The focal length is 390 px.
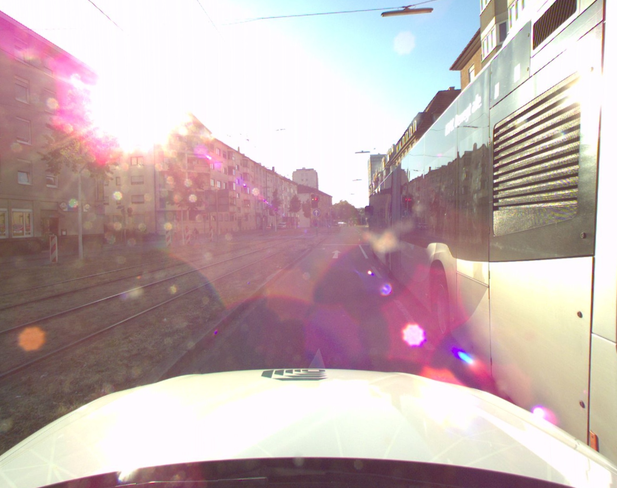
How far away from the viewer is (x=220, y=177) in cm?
6519

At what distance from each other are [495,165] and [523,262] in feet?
2.91

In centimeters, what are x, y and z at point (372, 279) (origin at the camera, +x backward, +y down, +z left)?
(-1049, 90, -165)

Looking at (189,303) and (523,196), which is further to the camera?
(189,303)

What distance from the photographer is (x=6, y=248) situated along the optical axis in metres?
23.6

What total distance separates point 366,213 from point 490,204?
16.6 m

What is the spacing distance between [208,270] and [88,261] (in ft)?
21.8

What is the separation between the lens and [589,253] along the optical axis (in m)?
1.89

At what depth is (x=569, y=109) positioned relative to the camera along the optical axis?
1990 millimetres

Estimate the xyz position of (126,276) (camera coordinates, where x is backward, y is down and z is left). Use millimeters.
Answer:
(-11677, 975, 5592)

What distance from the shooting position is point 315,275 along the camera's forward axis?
11.0 metres

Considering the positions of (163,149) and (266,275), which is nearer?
(266,275)

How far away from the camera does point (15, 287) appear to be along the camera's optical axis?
979cm

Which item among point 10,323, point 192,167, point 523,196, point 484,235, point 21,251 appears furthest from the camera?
point 192,167

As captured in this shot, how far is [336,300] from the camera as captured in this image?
25.0 ft

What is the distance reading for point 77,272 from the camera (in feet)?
41.7

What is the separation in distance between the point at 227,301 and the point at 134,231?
164 ft

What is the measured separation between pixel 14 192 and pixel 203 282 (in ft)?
71.9

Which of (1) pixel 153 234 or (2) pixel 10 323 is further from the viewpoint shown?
(1) pixel 153 234

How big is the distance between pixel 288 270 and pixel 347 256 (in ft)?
20.1

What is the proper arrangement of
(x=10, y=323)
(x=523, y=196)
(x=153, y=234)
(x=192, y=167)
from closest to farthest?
(x=523, y=196) < (x=10, y=323) < (x=153, y=234) < (x=192, y=167)

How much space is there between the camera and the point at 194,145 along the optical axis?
183 ft

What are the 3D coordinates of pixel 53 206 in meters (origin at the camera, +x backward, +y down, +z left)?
(-27.51, -2.76, 18.79)
